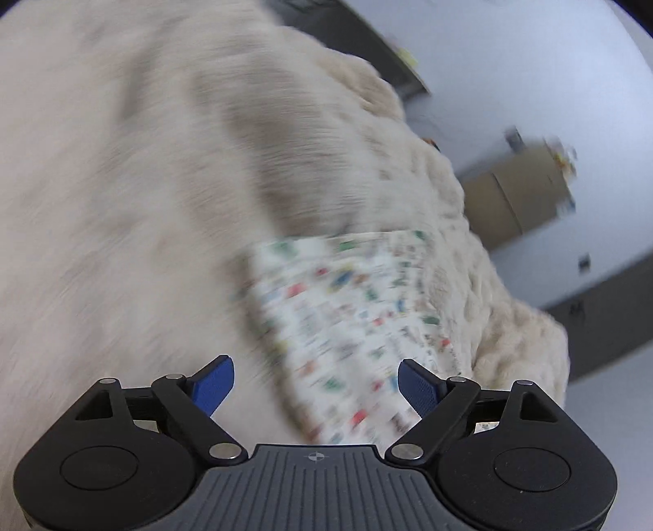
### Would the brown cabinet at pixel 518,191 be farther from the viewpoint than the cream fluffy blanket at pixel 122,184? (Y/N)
Y

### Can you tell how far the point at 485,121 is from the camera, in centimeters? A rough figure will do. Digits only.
140

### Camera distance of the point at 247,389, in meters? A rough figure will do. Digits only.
0.21

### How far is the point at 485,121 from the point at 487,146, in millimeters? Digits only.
153

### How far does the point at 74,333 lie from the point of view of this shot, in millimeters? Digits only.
128

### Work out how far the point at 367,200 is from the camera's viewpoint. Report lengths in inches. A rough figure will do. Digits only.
12

